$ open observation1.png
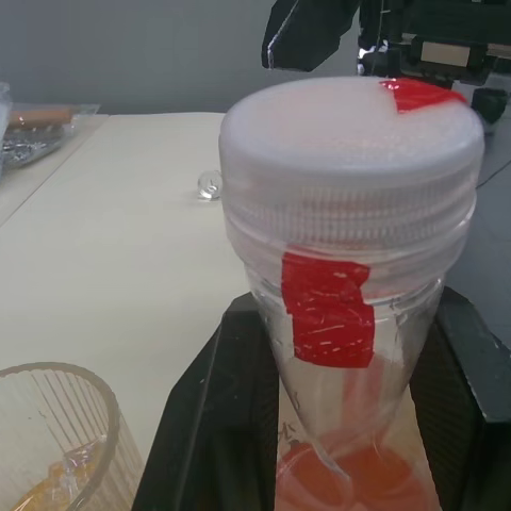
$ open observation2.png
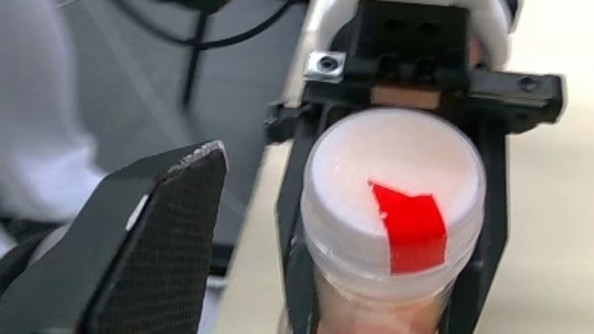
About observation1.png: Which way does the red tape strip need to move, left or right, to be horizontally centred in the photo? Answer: Left
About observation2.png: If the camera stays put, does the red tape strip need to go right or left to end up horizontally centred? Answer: Left
